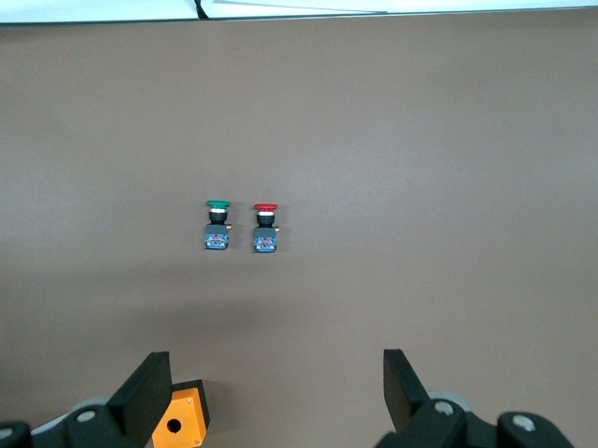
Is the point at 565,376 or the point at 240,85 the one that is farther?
the point at 565,376

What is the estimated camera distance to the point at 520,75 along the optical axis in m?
0.617

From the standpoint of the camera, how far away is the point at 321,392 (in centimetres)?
62.6

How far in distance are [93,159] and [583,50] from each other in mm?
852

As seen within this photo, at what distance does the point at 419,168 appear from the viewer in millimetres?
617

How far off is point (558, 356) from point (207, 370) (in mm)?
620

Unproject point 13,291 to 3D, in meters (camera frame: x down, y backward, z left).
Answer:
(0.110, -0.595, 0.478)

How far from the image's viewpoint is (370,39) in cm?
60.4

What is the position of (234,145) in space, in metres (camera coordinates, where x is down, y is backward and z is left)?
(-0.134, -0.602, 0.110)

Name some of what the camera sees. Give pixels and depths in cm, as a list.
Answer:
- red button (265, 228): 58.6 cm
- green button (218, 226): 58.0 cm

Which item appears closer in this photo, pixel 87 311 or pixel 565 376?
pixel 87 311

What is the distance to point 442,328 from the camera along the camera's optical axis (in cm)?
63.0

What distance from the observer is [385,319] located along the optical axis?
0.625 m

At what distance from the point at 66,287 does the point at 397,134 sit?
2.010ft

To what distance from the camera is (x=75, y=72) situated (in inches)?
23.08

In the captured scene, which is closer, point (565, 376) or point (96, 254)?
point (96, 254)

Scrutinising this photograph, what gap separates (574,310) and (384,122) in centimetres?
47.6

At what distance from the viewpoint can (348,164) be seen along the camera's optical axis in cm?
61.1
